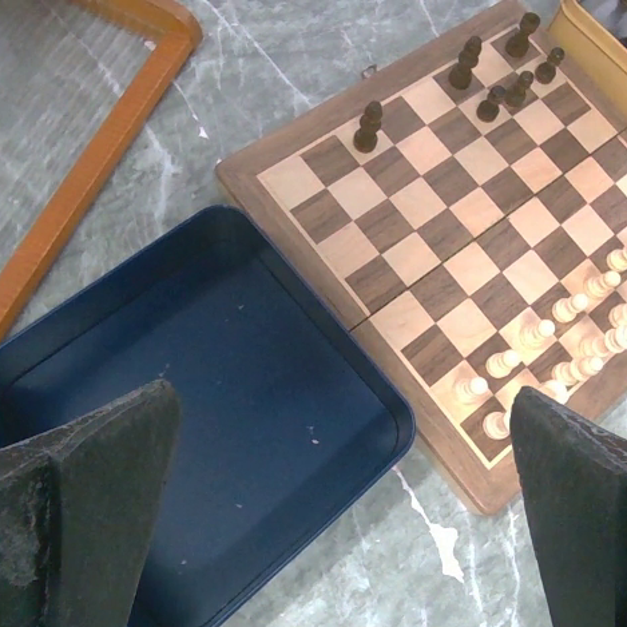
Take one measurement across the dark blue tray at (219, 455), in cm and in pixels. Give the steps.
Real size ≈ 19.6 cm
Opposite edges: (89, 285), (296, 555)
Size in the image = √((296 - 89)² + (555 - 285)²) = 340 px
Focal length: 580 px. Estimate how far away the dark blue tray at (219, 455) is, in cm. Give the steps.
Depth = focal length × real size / size in the image = 580 × 19.6 / 340 = 33.4 cm
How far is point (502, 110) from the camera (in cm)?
43.3
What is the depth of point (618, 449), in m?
0.099
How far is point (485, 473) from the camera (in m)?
0.358
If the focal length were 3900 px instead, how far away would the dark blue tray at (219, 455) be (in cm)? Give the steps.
Depth = focal length × real size / size in the image = 3900 × 19.6 / 340 = 224.8 cm
